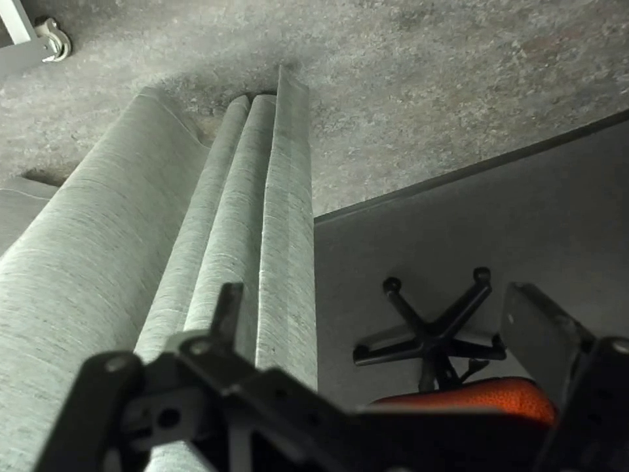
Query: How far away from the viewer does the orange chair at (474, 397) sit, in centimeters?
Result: Close to 133 centimeters.
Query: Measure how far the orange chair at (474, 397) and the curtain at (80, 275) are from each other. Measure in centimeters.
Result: ~111 centimeters
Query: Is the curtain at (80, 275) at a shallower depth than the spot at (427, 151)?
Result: yes
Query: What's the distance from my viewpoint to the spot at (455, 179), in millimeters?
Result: Around 1679 millimeters.
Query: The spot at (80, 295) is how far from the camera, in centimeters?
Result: It's about 53 centimeters away.
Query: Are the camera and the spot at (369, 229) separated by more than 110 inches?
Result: no
